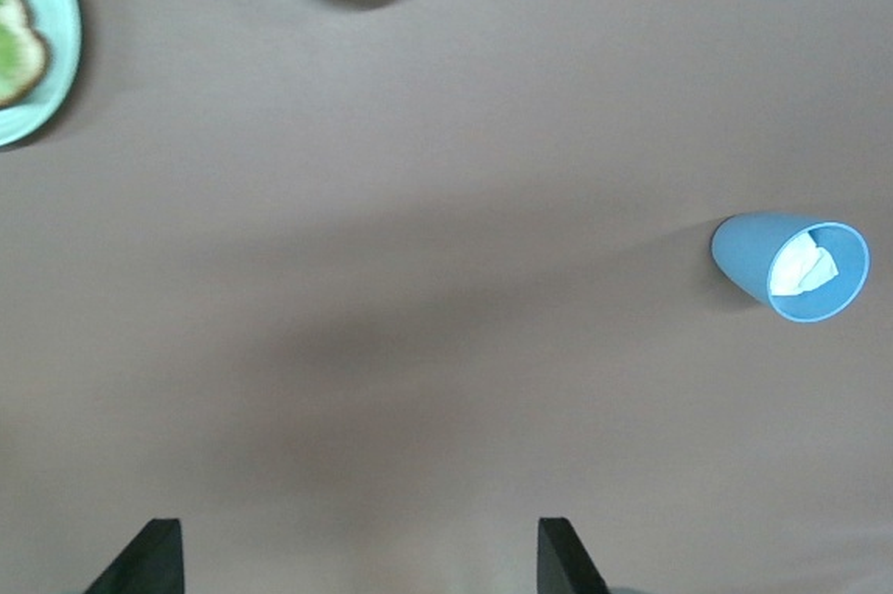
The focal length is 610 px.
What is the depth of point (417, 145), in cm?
50.7
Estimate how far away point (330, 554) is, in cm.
64.4
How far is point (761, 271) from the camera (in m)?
0.463
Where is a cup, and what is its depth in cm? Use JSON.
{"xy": [749, 241], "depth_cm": 48.9}
